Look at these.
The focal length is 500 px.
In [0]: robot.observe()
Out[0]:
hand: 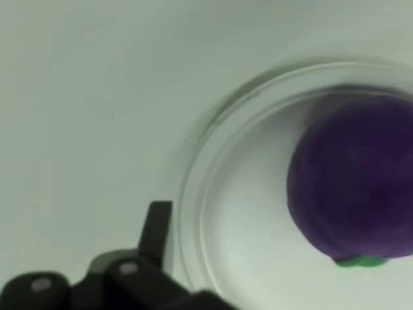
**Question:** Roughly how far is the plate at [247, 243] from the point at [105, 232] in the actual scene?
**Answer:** approx. 8.8 cm

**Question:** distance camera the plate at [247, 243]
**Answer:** approx. 28.7 cm

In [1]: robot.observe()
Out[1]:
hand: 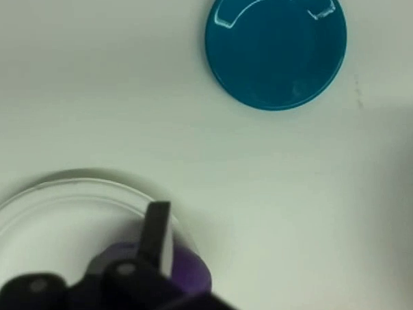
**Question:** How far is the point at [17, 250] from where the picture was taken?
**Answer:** approx. 36.1 cm

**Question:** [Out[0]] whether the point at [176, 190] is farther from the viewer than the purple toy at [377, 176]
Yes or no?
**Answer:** yes

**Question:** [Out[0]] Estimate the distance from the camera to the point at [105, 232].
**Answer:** approx. 30.9 cm

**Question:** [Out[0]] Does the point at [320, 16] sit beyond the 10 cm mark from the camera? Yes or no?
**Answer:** yes

